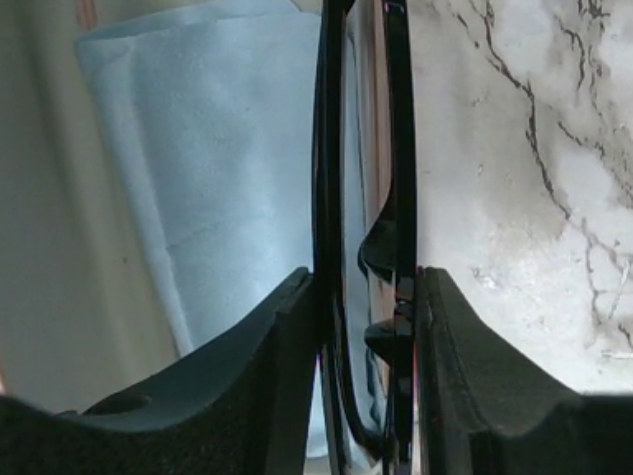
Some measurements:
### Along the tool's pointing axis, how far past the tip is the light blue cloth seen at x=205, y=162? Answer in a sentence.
The along-axis distance from the fingertips to the light blue cloth seen at x=205, y=162 works out to 3.6 centimeters.

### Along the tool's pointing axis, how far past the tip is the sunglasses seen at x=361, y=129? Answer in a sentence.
The along-axis distance from the fingertips to the sunglasses seen at x=361, y=129 works out to 2.4 centimeters.

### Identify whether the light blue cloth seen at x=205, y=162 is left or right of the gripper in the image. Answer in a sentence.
The side of the gripper that the light blue cloth seen at x=205, y=162 is on is the left.

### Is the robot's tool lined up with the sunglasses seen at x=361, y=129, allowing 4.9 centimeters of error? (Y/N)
Y

